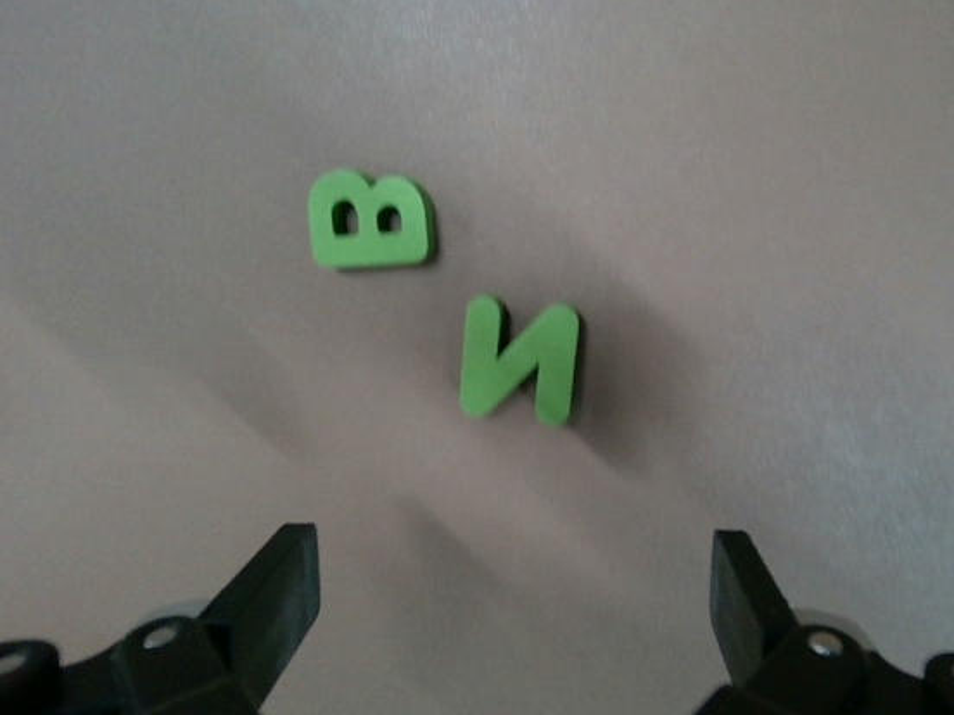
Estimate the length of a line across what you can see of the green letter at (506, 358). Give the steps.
Actual size ~ 2.9 cm
Edges: (463, 354), (575, 366)
Size in pixels = sqrt((575 - 463)**2 + (366 - 354)**2) = 113 px
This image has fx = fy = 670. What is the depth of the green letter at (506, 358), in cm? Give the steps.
Depth = focal length * actual size / size in pixels = 670 * 2.9 / 113 = 17.2 cm
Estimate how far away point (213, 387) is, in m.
0.190
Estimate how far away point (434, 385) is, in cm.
18.6
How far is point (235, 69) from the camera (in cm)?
17.7
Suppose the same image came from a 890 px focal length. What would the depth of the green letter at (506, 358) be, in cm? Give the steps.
Depth = focal length * actual size / size in pixels = 890 * 2.9 / 113 = 22.8 cm
